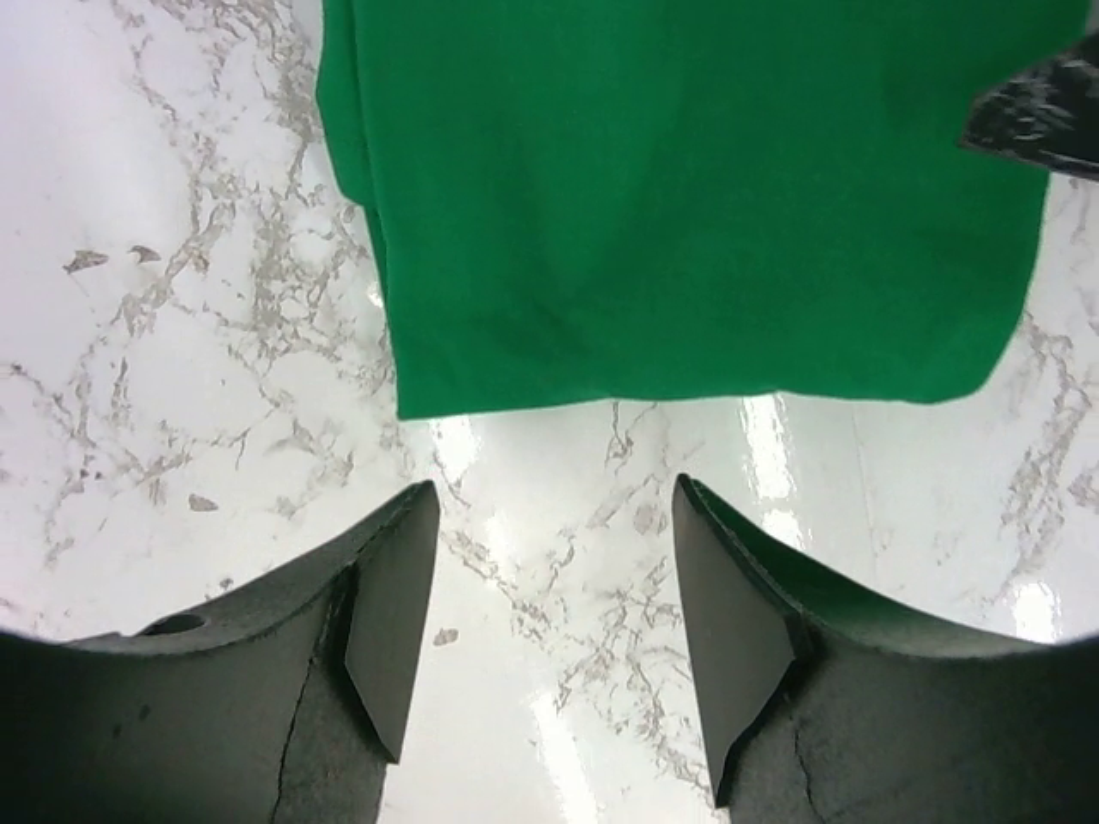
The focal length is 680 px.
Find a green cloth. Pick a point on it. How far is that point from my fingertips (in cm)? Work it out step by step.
Where the fingertips would meet: pixel (551, 499), depth ≈ 14.9 cm
Green cloth: pixel (639, 198), depth ≈ 19.6 cm
Ahead = object depth − fingertip depth = 19.6 − 14.9 = 4.7 cm
Right of the fingertips ≈ 2.5 cm
Down from the fingertips ≈ -8.2 cm
Distance = √(ahead² + right² + down²) = √(4.7² + 2.5² + (-8.2)²) = 9.8 cm
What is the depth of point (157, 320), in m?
0.227
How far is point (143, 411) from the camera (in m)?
0.236
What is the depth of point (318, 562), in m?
0.098
